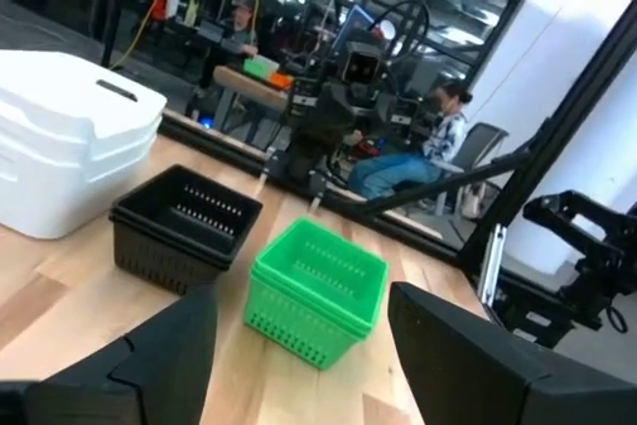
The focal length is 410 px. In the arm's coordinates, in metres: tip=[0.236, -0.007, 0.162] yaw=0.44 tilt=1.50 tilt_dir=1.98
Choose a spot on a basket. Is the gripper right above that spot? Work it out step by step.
Basket: at (318, 278)
Where the gripper would land: below the image
Error right in the image ≈ 0.124 m
Error up in the image ≈ 0.329 m
Image right, in the arm's axes = (cos(yaw), sin(yaw)) = (cos(0.44), sin(0.44)) = (0.905, 0.426)
Image up, in the arm's axes = (-sin(yaw), cos(yaw)) = (-0.426, 0.905)
Move = error right × image right + error up × image up = 0.124 × (0.905, 0.426) + 0.329 × (-0.426, 0.905) = (-0.028, 0.351) m
Target = tip + move = (0.236, -0.007) + (-0.028, 0.351) = (0.208, 0.344) m
Length of the move = √((-0.028)² + 0.351²) = 0.352 m
Lined up (within 0.02 m)? 0.352 ≥ 0.02, so no
